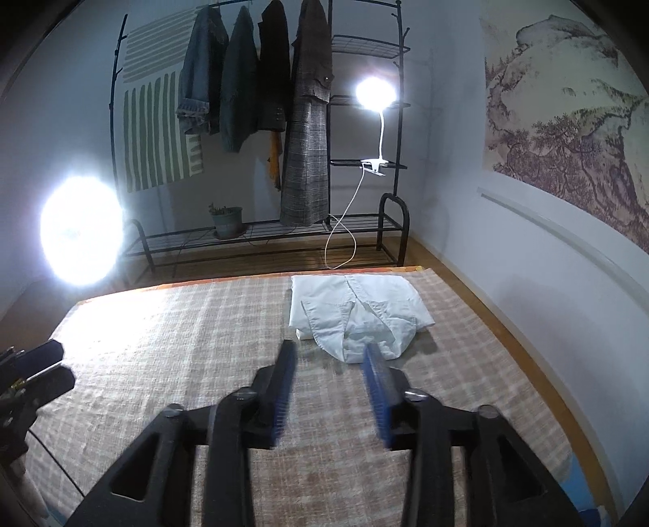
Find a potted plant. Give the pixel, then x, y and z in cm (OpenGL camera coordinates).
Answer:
[227,221], at (-44.7, 25.9, -105.2)

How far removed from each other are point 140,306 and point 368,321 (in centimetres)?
54.0

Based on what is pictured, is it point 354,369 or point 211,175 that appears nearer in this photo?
point 354,369

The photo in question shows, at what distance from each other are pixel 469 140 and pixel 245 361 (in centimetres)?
131.1

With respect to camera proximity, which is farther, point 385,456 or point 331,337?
point 331,337

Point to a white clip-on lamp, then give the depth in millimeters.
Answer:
(375, 95), 687 millimeters

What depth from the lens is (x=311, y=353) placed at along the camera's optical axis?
0.401 metres

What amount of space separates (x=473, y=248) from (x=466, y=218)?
6.47 inches

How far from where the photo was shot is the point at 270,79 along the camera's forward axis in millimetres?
659

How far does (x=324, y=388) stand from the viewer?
33.9 centimetres

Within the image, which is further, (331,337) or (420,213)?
(420,213)

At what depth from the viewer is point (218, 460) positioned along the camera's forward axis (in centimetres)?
4.5

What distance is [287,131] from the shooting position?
794 millimetres

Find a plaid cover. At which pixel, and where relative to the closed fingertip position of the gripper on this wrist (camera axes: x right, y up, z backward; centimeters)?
(162,345), offset (-31.1, -9.1, -25.8)

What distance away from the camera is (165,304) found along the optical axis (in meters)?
0.491

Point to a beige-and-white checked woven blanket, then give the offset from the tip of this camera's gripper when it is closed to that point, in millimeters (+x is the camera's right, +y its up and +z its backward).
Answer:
[183,345], offset (-263, -87, -262)

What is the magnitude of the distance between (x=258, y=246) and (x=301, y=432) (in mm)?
1292

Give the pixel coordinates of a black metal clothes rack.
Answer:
(365, 227)

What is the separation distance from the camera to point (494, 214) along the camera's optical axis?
90.2cm

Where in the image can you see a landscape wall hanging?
[568, 122]

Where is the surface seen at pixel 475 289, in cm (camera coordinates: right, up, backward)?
(76.4, -5.6, -109.9)

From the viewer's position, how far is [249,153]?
126.1cm

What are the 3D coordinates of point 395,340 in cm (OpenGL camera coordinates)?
(12.1, -10.7, -40.8)
